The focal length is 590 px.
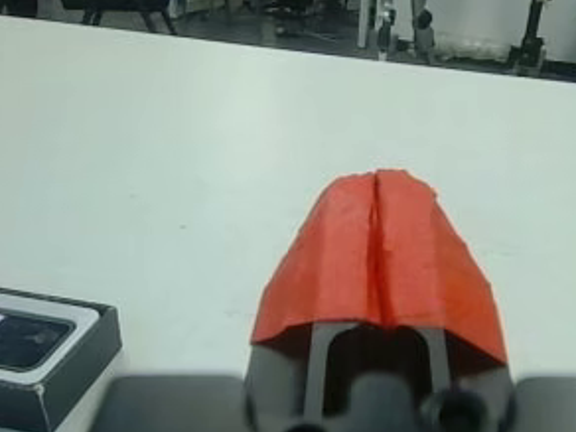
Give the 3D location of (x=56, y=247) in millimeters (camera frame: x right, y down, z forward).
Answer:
(-119, 17, 326)

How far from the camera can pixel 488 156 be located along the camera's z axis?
445 millimetres

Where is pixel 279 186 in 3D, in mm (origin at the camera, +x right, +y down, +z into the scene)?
(-5, -19, 392)

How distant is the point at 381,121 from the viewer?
0.503 meters

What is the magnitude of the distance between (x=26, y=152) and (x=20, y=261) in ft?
0.461

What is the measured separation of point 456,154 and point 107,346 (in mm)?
299

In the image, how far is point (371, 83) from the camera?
1.964 feet

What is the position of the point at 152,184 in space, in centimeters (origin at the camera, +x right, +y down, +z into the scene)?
(-8.5, -2.0, 39.2)

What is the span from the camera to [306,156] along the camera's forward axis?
437mm

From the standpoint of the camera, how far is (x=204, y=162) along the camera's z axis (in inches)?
16.63

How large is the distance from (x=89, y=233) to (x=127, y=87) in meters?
0.257

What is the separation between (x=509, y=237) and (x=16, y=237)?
0.274 meters

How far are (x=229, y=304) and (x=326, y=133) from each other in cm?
22.9

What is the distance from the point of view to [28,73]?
0.586 metres

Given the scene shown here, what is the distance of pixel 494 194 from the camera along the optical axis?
1.269 feet

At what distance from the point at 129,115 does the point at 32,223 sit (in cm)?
17.6

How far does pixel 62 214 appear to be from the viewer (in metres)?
0.358

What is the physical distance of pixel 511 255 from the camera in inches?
12.55
